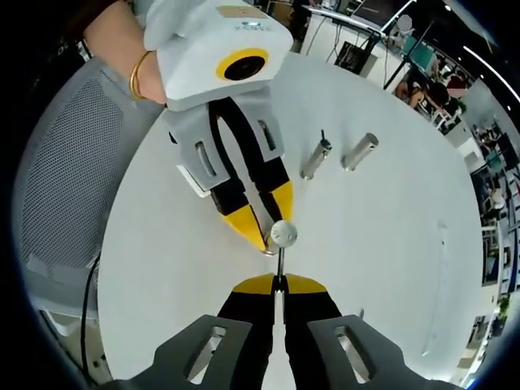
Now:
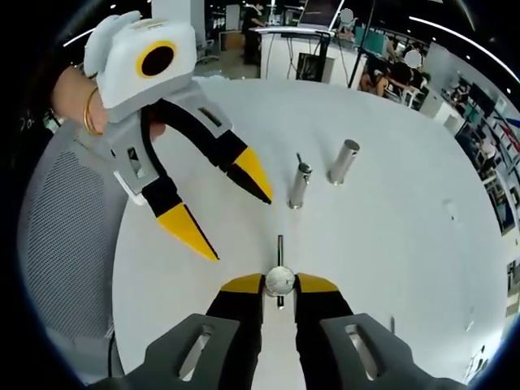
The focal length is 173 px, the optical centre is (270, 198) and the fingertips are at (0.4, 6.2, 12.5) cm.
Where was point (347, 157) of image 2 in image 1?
[365, 149]
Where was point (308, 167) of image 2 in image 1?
[329, 144]
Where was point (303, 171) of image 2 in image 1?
[324, 146]
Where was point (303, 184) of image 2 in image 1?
[320, 158]
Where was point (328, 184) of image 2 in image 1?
[340, 168]
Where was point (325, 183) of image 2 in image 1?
[338, 165]
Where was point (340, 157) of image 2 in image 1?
[359, 146]
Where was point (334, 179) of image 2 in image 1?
[346, 165]
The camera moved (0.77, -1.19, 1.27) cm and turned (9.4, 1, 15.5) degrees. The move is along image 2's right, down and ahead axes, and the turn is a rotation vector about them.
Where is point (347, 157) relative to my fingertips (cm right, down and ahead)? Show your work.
Match in image 1: (365, 149)
Lens distortion: too large to triangulate
Depth ~ 18.0 cm
Right of the camera ~ 8.9 cm
Down from the camera ~ -4.6 cm
Offset = (right, down, depth) - fingertips = (8.9, -4.6, 18.0) - (0.4, 6.2, 12.5) = (8.5, -10.8, 5.5) cm
Between the fingers? no
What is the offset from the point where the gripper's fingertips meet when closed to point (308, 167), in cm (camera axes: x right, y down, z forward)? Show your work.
Match in image 1: (329, 144)
Lens distortion: small
Corrected for the turn = (329, 144) rotated by (-9.4, -1, -15.5) degrees = (311, 161)
Disparity in y = 161 - 167 = -6 px, too small to triangulate
Depth ~ 15.0 cm
Right of the camera = (x - centre x) * depth / focal length = (308 - 270) * 15.0 / 173 = 3.3 cm
Down from the camera = (y - centre y) * depth / focal length = (167 - 198) * 15.0 / 173 = -2.7 cm
Offset = (right, down, depth) - fingertips = (3.3, -2.7, 15.0) - (0.4, 6.2, 12.5) = (2.9, -8.9, 2.5) cm
Between the fingers? no
